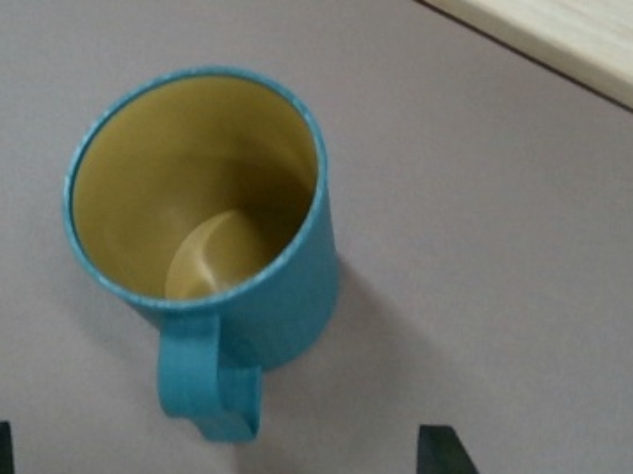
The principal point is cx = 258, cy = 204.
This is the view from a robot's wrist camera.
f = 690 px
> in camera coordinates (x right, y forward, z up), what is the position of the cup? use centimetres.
[-2.6, 28.8, 0.6]
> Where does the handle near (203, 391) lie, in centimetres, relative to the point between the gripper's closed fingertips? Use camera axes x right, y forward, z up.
[-0.5, 3.4, 0.9]
